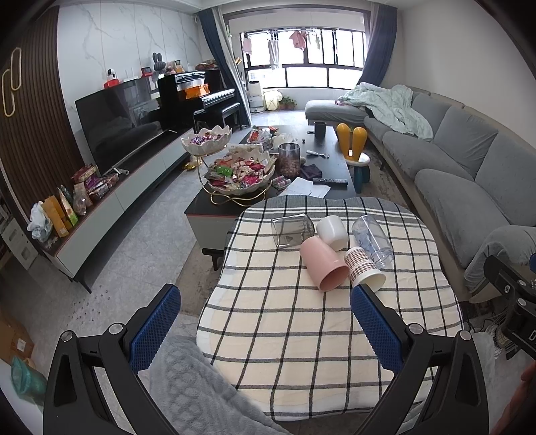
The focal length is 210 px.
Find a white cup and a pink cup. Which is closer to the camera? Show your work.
White cup: pixel (332, 230), depth ≈ 45.4 cm
Pink cup: pixel (328, 271), depth ≈ 36.3 cm
Depths: 36.3 < 45.4
Answer: pink cup
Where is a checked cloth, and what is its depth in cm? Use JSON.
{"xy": [291, 345], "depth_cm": 32.9}
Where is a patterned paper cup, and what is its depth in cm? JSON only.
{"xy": [363, 272], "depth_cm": 35.6}
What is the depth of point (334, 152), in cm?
114.0
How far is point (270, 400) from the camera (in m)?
0.253
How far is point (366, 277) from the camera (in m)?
0.346
